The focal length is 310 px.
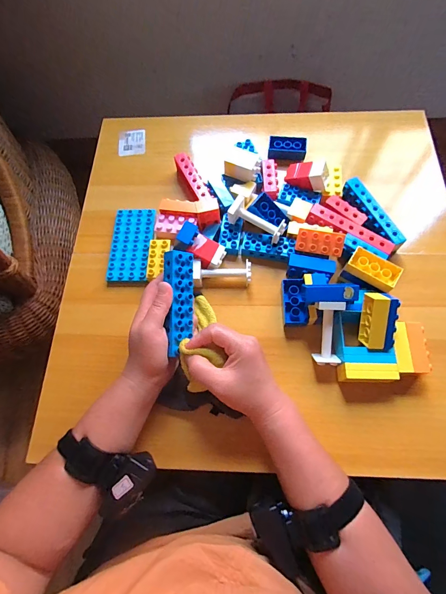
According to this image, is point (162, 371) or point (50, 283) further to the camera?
point (50, 283)

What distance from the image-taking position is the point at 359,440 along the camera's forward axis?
0.386m

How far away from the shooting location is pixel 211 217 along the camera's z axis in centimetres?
46.7

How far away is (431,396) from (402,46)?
98.8cm

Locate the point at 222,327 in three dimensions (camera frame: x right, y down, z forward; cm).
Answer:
(0.0, 3.4, 35.7)

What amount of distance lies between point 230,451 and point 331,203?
0.378 meters

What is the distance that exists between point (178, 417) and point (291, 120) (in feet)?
1.845

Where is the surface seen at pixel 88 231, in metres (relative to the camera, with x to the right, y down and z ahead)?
(-0.223, -0.109, 0.522)

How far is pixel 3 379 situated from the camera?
99.9cm

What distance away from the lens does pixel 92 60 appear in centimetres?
86.9

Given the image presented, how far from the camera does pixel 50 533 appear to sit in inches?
12.41

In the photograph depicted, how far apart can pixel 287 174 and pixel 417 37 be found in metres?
0.763

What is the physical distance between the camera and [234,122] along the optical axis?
595 millimetres

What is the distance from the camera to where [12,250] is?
0.676 m

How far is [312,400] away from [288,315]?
4.49 inches

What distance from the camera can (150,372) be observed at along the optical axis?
14.24 inches

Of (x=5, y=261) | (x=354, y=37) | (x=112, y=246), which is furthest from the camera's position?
(x=354, y=37)

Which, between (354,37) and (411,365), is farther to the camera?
(354,37)

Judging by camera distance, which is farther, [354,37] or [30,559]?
[354,37]

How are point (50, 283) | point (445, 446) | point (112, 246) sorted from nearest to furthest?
point (445, 446)
point (112, 246)
point (50, 283)

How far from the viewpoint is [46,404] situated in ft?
1.389

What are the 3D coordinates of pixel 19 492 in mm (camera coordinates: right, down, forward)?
(-213, 205, 329)

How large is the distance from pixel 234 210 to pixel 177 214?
0.317 feet
